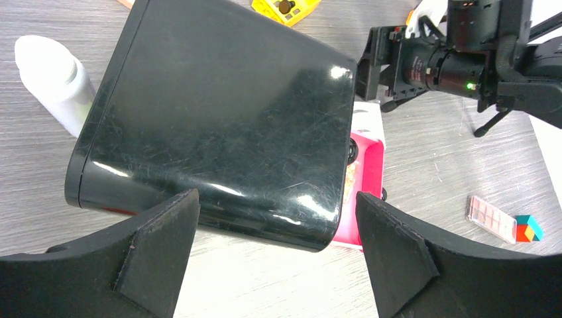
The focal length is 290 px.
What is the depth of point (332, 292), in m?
0.409
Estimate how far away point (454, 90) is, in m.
0.345
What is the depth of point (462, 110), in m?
0.611
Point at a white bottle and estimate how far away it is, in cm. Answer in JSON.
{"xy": [55, 79], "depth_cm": 21.7}
